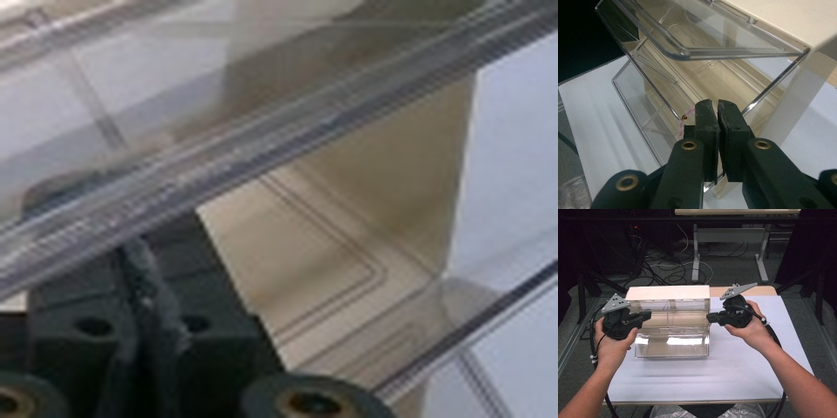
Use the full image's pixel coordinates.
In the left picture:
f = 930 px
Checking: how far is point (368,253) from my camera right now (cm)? It's roughly 30 cm from the lens.
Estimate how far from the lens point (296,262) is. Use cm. About 29 cm from the camera.
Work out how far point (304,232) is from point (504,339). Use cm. I'd say 20 cm.
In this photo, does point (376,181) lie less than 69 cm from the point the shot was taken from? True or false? True
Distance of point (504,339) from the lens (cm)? Looks like 47 cm.
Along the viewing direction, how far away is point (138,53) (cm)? About 16 cm.
